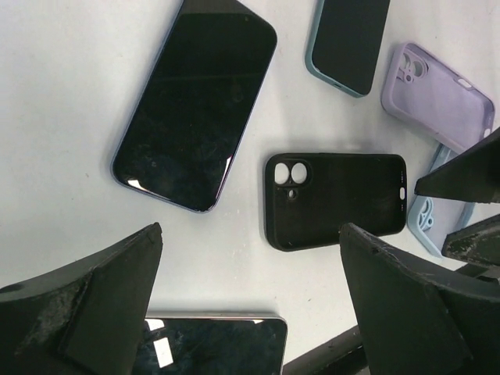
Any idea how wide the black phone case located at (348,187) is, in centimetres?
7.5 cm
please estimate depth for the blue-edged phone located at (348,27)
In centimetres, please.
26.1 cm
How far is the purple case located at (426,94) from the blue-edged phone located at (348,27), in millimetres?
115 mm
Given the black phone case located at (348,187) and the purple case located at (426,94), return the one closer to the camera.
the black phone case
